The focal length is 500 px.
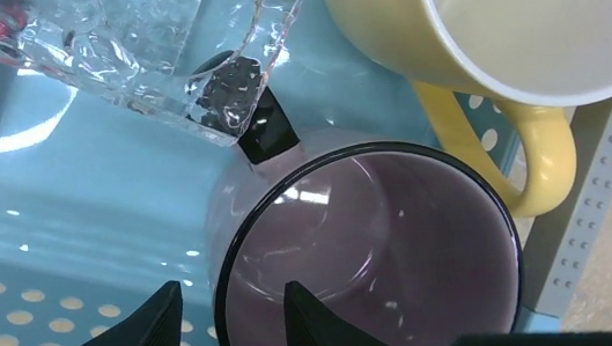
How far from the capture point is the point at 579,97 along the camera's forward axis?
0.124m

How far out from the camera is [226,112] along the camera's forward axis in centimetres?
12.2

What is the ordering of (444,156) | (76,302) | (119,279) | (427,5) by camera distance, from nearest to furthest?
(427,5), (444,156), (76,302), (119,279)

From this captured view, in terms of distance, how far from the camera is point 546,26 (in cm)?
16.0

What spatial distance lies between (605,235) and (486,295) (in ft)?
0.465

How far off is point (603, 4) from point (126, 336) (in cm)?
14.8

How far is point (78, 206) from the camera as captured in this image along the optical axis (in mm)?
199

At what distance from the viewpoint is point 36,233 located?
198mm

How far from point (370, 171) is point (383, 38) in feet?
0.241

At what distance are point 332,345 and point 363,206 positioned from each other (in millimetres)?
127

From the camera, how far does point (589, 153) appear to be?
0.155 metres

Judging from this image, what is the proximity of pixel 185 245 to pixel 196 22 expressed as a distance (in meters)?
0.094

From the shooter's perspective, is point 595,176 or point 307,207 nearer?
point 595,176

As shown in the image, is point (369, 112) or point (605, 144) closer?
point (605, 144)

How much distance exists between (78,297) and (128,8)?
0.117 m

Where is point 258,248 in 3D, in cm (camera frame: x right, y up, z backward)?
(-2.0, -3.1, -20.8)

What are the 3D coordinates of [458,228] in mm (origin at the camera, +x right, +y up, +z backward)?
(45, -17, -159)

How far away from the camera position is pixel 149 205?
206 mm

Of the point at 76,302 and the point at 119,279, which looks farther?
the point at 119,279

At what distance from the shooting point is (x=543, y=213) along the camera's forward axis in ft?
0.486

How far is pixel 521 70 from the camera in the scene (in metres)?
0.142

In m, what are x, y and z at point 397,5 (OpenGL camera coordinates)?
(0.022, 0.041, -0.124)

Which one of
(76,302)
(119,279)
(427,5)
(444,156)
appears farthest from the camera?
(119,279)
